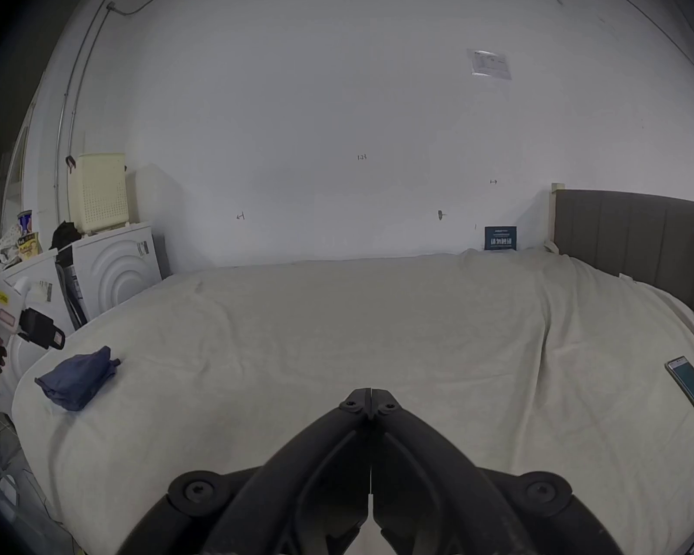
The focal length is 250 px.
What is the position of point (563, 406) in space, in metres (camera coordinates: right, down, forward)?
(0.279, 0.169, 0.206)

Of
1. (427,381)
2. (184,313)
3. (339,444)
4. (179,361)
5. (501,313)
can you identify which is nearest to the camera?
(339,444)

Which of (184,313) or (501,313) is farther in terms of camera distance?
(184,313)

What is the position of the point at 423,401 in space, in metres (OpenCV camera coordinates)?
(0.098, 0.164, 0.287)

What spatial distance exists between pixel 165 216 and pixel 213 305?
1064 millimetres

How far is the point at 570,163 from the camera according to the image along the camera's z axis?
2.722 feet

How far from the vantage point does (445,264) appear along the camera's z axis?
858 millimetres

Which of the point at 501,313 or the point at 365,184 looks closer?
the point at 501,313

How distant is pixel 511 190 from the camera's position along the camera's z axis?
95.7 centimetres

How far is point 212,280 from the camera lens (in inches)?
38.06

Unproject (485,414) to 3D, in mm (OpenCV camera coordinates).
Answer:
(169, 172, 243)

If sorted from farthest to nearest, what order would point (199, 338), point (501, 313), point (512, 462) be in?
point (199, 338), point (501, 313), point (512, 462)

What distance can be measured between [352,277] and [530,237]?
3.069ft

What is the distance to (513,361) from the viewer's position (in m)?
0.316

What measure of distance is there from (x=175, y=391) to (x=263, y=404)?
178mm

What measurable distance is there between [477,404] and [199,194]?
4.944ft

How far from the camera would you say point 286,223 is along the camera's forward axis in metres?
1.172

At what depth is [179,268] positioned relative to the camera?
4.461ft

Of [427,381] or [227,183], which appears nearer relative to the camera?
[427,381]

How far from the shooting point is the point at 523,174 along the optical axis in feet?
3.014

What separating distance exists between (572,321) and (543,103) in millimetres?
1191

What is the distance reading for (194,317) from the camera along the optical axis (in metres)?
0.609

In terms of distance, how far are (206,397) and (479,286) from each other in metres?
0.671
